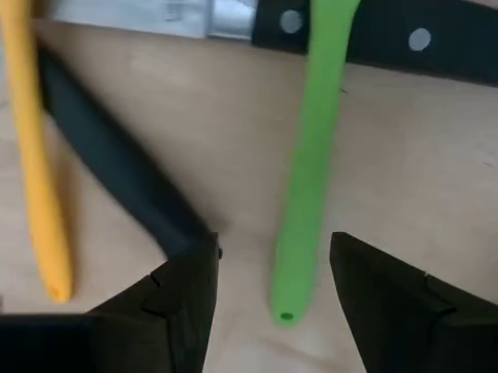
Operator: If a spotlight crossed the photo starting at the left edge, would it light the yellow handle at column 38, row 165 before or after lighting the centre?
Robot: Before.
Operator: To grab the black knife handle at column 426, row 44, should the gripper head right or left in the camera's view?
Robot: Right.
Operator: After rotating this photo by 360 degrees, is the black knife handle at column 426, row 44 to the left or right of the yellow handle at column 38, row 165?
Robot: Right.
